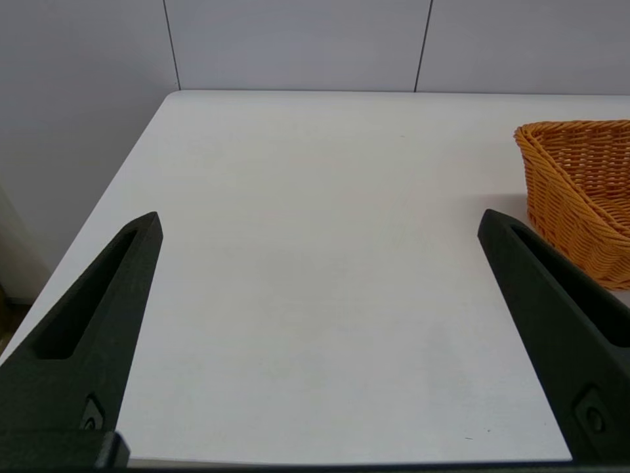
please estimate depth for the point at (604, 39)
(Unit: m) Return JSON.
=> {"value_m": 0.676}
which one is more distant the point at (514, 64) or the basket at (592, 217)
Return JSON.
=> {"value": "point at (514, 64)"}
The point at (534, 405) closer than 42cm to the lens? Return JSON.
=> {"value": true}
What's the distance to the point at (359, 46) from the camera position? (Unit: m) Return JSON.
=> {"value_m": 0.667}
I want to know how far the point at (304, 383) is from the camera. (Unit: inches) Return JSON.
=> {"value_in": 12.5}
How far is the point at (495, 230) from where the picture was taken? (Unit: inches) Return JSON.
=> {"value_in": 4.8}
